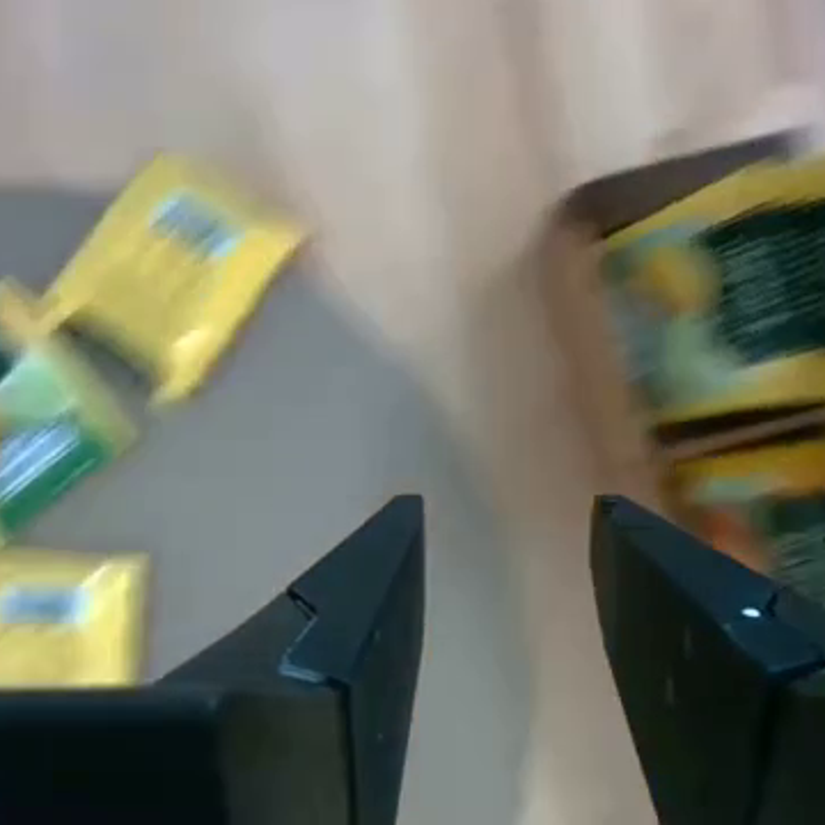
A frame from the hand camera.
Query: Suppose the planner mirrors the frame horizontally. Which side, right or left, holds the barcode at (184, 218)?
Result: right
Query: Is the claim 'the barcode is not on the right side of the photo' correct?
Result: yes
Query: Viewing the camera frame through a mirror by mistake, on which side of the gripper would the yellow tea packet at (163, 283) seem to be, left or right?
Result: right
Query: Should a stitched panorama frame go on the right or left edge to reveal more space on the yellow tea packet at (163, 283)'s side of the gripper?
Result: left
